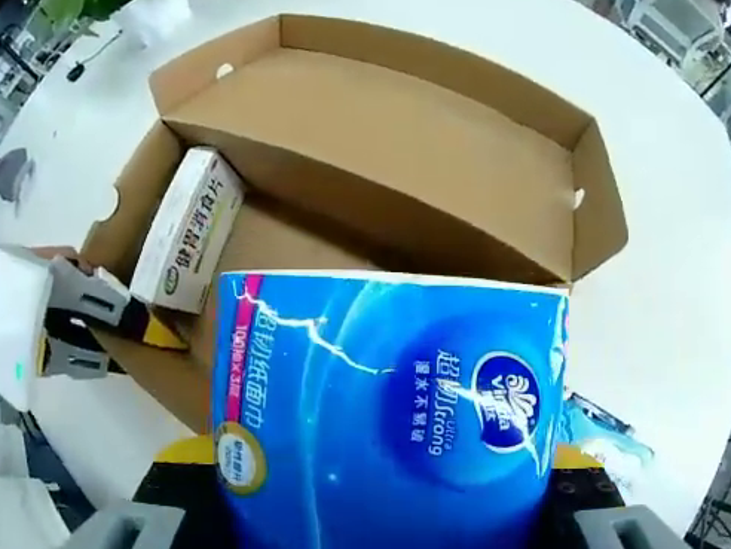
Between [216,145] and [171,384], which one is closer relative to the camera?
[171,384]

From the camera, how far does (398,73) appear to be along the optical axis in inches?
9.02

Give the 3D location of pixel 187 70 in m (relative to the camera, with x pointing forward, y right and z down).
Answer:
(0.179, -0.138, -0.165)

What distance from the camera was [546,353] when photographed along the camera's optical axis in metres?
0.061

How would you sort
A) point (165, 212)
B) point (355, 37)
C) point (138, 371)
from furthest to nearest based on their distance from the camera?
point (355, 37), point (165, 212), point (138, 371)

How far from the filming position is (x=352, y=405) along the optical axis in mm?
60

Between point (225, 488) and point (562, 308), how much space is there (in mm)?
96

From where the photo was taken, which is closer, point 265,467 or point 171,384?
point 265,467

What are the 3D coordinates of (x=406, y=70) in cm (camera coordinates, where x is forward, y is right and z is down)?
(22.7, 3.5, -17.6)

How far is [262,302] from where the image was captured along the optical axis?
0.218ft

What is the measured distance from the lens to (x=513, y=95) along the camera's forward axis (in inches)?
7.93

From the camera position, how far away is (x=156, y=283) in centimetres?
17.3

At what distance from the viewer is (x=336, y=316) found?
6.4 cm

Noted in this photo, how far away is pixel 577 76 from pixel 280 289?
47.2cm

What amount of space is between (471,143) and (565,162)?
0.085 meters

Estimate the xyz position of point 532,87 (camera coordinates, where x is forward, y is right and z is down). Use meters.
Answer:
(0.188, 0.129, -0.150)

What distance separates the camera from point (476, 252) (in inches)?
6.42

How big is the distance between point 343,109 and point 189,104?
122 millimetres

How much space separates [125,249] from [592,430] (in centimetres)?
36.0

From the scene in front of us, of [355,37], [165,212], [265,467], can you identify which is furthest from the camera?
[355,37]

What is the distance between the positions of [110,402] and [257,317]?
0.303m

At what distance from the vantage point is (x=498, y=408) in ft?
0.191
